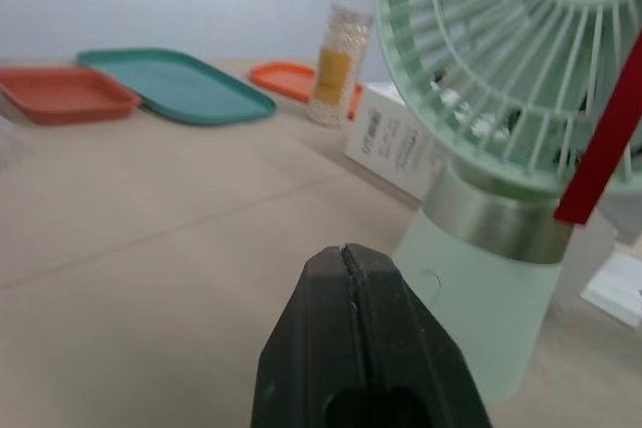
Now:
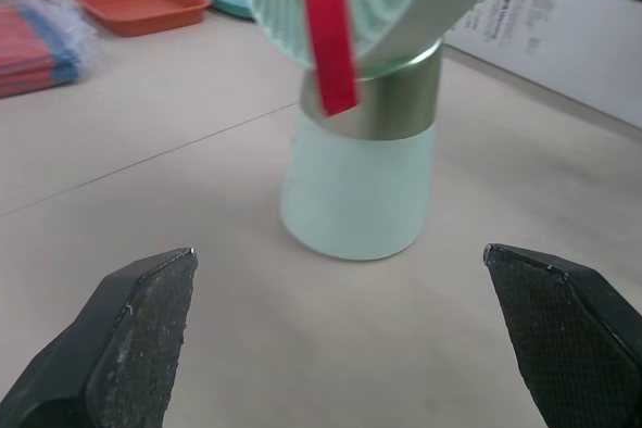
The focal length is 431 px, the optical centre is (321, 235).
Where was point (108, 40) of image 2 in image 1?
[21, 127]
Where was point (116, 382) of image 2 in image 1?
on the gripper
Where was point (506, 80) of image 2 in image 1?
[413, 207]
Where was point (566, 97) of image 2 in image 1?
hidden
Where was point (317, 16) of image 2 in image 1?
moved
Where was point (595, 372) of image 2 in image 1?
on the gripper
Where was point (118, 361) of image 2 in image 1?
on the gripper
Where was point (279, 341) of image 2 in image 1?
out of view
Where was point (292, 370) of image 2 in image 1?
out of view
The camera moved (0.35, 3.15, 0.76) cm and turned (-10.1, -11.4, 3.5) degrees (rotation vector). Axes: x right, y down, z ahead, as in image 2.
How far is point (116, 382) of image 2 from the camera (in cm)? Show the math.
Same point in image 1: it moves with the camera, so can't triangulate
Estimated depth ~ 6.1 cm
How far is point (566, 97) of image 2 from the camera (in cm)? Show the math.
Same point in image 1: hidden, so can't triangulate
Estimated depth ~ 38.6 cm
